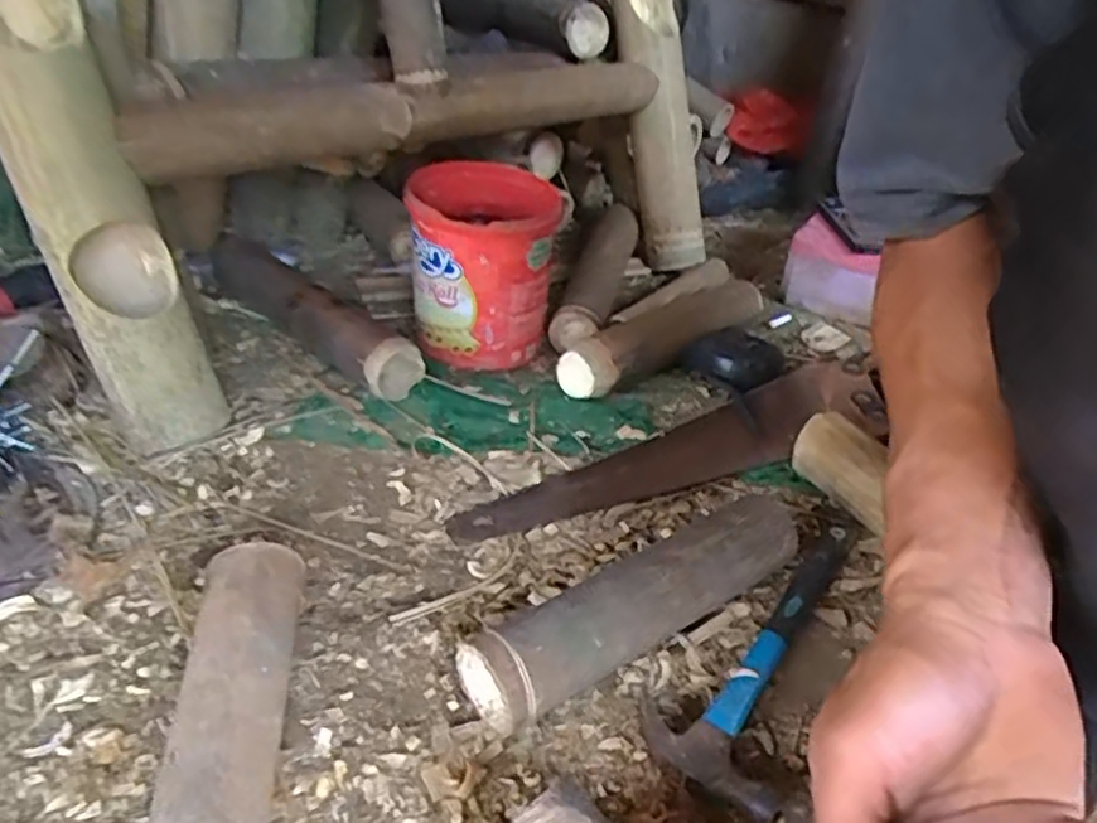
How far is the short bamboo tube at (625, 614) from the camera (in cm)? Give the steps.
Edges: (466, 697), (791, 514)
True size ≈ 25.1 cm
Size in the image = √((791 − 466)² + (697 − 514)²) = 373 px
Focal length ≈ 810 px
Depth = focal length × true size / size in the image = 810 × 25.1 / 373 = 54.5 cm
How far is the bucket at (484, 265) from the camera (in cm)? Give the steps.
Edges: (484, 161), (484, 370)
True size ≈ 20.6 cm
Size in the image = 370 − 161 = 209 px
Depth = focal length × true size / size in the image = 810 × 20.6 / 209 = 79.8 cm
